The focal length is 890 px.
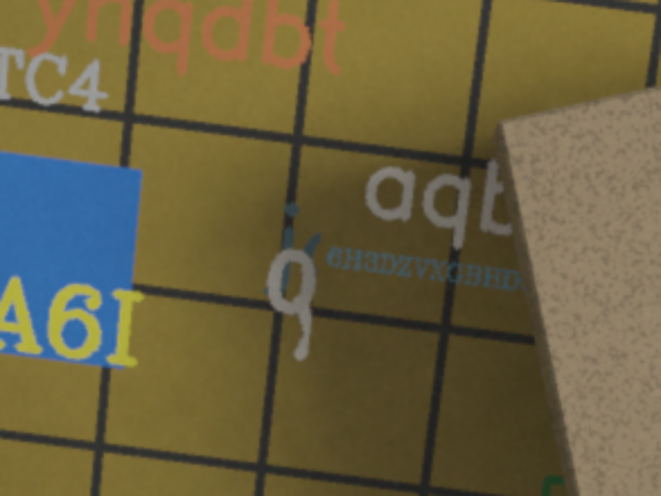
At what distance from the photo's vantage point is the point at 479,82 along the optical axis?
21.4 centimetres

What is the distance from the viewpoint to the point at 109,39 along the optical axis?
9.01 inches

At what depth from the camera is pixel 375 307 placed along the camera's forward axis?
222 millimetres

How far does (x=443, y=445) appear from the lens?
0.727 ft

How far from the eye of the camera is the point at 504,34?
213mm

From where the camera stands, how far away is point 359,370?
0.22 meters
